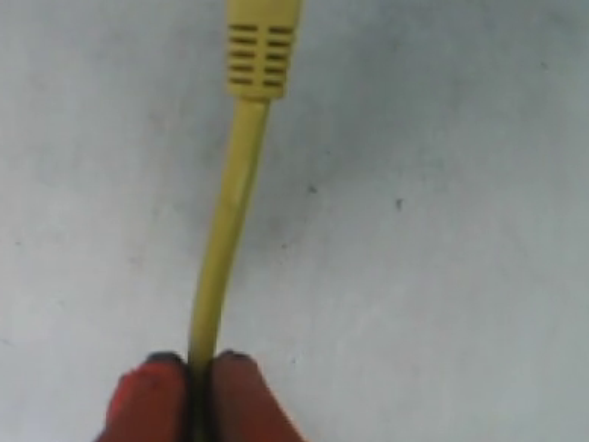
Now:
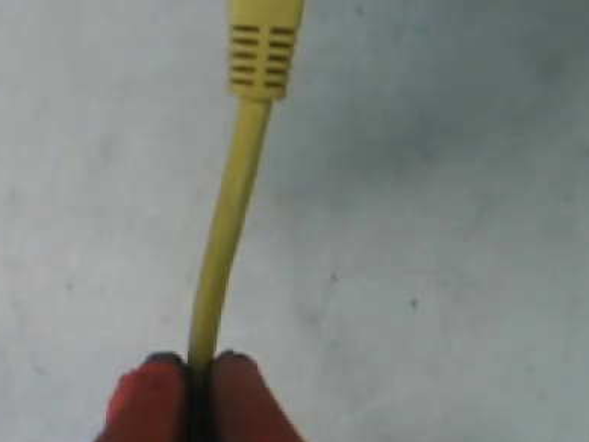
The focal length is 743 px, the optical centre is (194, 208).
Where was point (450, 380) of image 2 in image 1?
[446, 278]
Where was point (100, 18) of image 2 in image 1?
out of view
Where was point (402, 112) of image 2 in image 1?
[362, 1]
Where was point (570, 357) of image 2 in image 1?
[561, 236]
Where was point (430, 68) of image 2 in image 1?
out of view
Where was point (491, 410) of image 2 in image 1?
[490, 303]
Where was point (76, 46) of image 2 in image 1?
out of view
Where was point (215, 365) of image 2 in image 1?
on the gripper
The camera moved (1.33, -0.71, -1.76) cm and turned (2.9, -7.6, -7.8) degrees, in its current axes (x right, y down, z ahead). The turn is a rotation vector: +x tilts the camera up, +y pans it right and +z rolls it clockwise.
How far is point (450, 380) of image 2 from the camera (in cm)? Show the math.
In image 1: (446, 278)
Lens distortion: small
Corrected for the turn = (446, 278) rotated by (-2.9, 7.6, 7.8) degrees = (548, 364)
Shift in x = 548 − 450 = 98 px
Pixels from centre = 548 − 194 = 354 px
Depth = (focal length × move right − pixels from centre × move ahead) ÷ shift = (743 × 1.33 − 354 × (-1.76)) ÷ 98 = (988.19 − (-623.04)) ÷ 98 = 1611.23 ÷ 98 = 16.4 cm
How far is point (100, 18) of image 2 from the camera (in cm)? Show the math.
In image 1: out of view, so can't triangulate
Depth ≈ 17.8 cm
